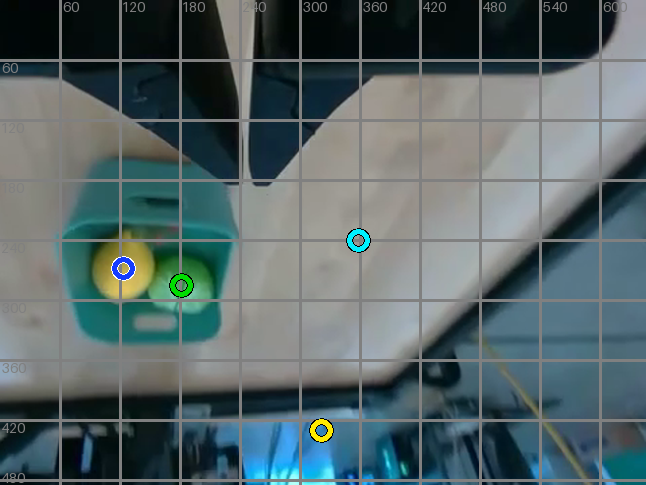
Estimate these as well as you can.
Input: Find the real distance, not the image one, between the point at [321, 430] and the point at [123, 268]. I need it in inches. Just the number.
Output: 153.5
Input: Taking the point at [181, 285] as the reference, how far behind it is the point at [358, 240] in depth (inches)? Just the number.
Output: 2.4
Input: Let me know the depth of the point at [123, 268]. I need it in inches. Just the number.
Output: 11.5
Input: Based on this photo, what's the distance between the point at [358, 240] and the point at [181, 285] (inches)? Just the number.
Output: 6.0
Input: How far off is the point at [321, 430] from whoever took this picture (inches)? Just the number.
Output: 150.9
